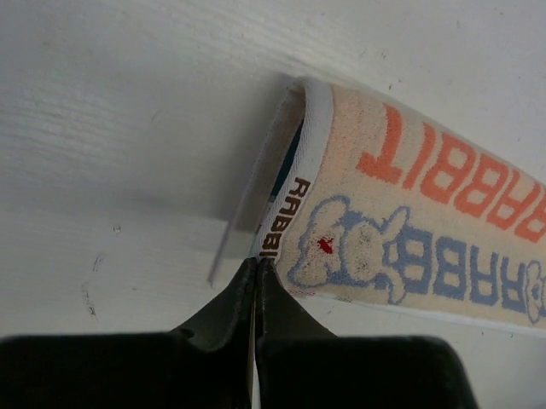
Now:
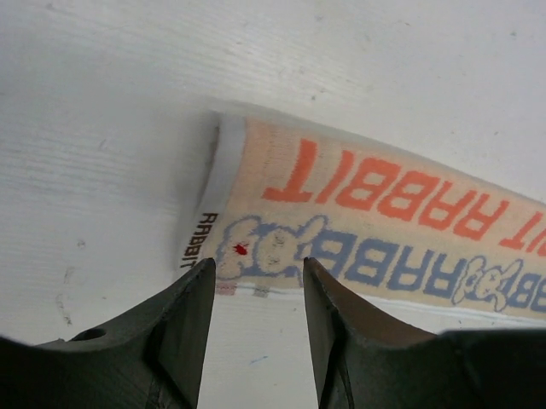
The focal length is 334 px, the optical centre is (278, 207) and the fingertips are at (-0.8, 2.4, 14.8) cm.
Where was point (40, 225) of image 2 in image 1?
[73, 204]
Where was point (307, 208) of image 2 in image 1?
[394, 194]
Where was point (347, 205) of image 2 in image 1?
[429, 195]
